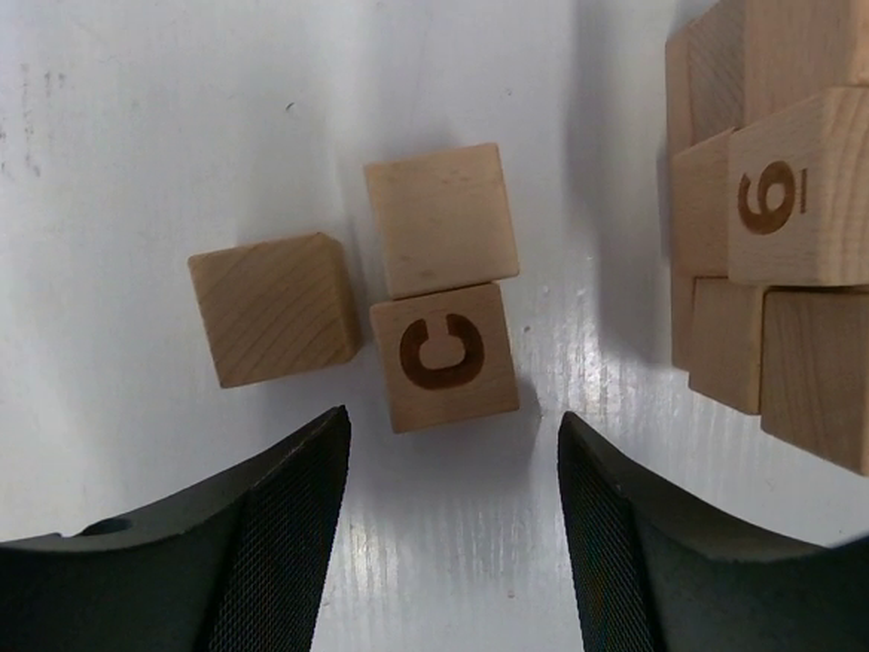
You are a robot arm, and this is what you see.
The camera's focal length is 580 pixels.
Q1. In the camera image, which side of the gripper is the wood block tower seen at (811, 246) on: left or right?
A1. right

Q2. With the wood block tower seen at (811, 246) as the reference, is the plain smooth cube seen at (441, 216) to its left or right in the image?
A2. left

